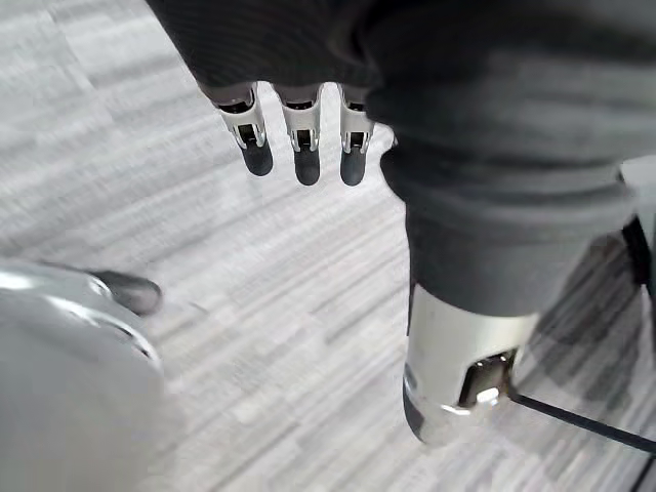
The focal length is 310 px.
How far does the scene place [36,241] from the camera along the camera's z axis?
0.473 m

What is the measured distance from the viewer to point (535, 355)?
90.8cm

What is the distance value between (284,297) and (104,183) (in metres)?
0.365

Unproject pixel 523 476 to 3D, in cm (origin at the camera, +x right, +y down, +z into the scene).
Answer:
(53.2, 63.2, 88.3)

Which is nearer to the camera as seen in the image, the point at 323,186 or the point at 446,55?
the point at 446,55

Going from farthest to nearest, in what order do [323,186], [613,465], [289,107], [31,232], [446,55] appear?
1. [613,465]
2. [323,186]
3. [31,232]
4. [289,107]
5. [446,55]

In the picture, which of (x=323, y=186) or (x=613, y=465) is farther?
(x=613, y=465)

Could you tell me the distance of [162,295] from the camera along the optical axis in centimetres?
54.1

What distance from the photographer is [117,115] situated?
1.718ft

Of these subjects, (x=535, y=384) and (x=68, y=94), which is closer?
(x=68, y=94)

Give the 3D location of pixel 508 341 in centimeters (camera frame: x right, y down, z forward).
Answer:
(4.0, 2.0, 7.3)

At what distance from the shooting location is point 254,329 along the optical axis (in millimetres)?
606

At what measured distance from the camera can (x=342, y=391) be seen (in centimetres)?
67.8

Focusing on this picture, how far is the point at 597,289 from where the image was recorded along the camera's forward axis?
103.0 cm

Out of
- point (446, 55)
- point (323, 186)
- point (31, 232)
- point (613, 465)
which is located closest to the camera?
point (446, 55)

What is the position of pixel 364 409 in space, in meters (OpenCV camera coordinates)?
(0.061, 0.347, 0.697)

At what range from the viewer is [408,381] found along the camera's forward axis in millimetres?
94

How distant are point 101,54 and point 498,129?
708mm

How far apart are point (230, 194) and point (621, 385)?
1.384m

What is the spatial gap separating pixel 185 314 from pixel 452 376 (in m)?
0.569

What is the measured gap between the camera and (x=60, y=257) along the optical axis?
0.483 metres

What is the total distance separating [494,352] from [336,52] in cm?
7.7

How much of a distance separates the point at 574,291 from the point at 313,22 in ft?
3.963
